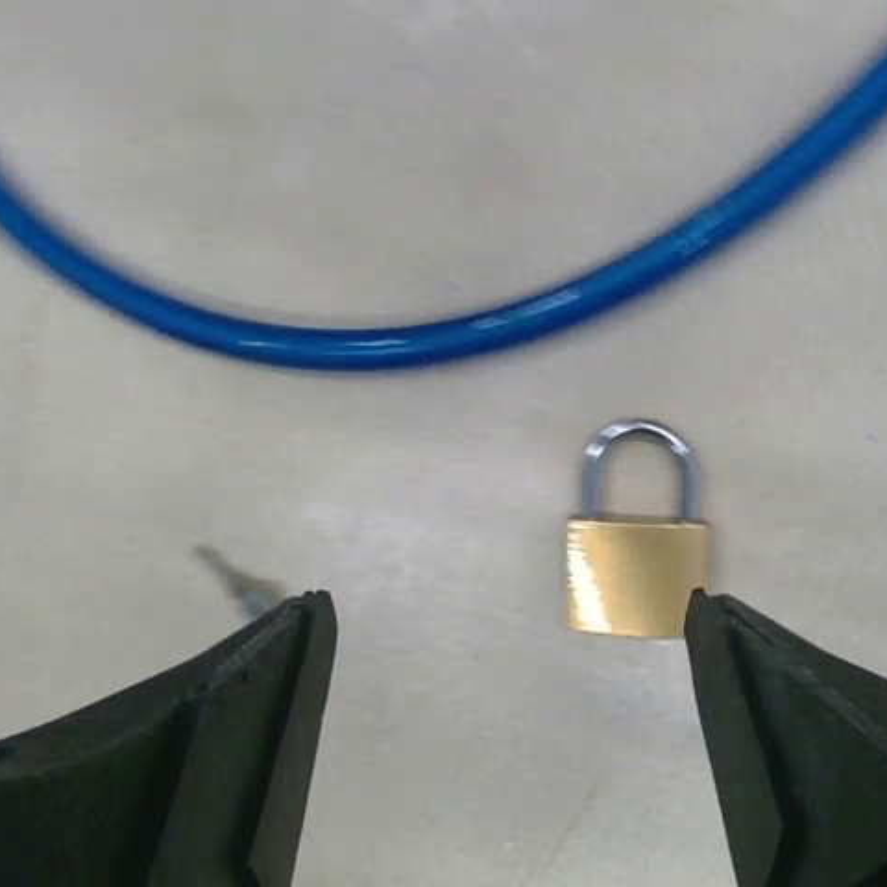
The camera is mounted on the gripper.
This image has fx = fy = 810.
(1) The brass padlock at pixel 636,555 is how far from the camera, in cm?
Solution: Roughly 21.5cm
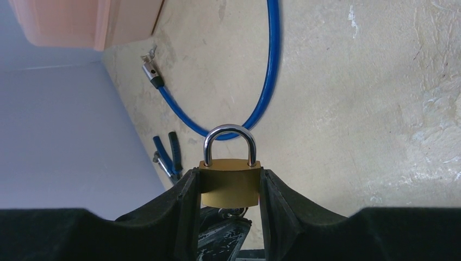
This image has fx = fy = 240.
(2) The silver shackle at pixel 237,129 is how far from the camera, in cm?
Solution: Roughly 14.6cm
